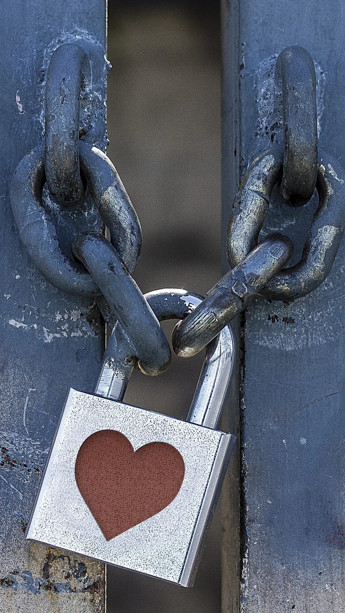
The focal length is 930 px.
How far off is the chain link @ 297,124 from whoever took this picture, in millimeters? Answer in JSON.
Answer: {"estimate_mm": 275}
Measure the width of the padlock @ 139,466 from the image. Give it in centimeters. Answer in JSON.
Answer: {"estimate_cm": 5.0}
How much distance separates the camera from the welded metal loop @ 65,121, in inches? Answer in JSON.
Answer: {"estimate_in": 10.8}
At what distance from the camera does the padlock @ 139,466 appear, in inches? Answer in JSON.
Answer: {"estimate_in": 10.5}
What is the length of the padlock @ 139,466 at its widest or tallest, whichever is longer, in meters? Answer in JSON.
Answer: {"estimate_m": 0.080}
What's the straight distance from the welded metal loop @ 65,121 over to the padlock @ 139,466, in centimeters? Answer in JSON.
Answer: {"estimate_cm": 10.3}
